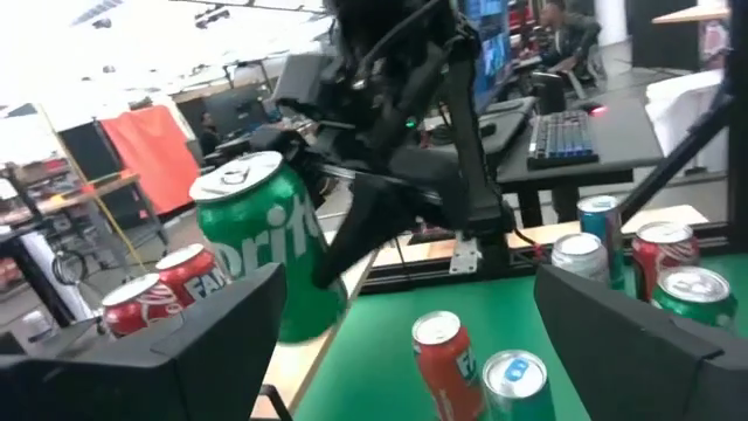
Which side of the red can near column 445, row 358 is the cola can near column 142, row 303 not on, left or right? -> right
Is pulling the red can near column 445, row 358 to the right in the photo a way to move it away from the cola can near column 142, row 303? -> yes
